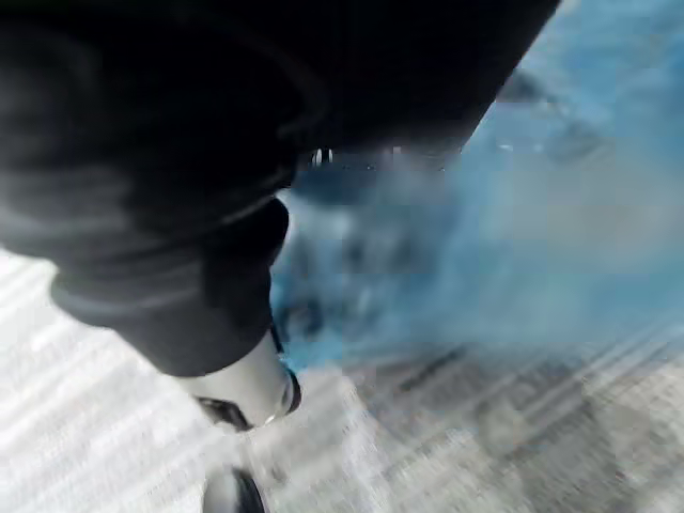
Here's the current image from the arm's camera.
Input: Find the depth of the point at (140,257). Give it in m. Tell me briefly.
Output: Along the camera's viewing axis, the point at (140,257) is 0.112 m out.
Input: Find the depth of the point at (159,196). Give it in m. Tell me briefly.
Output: Along the camera's viewing axis, the point at (159,196) is 0.069 m out.
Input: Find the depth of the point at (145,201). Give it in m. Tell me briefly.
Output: Along the camera's viewing axis, the point at (145,201) is 0.067 m out.
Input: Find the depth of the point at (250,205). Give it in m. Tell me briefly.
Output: Along the camera's viewing axis, the point at (250,205) is 0.084 m out.
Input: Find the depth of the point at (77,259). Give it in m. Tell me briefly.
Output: Along the camera's viewing axis, the point at (77,259) is 0.109 m out.
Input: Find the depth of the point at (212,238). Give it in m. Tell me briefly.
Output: Along the camera's viewing axis, the point at (212,238) is 0.085 m out.
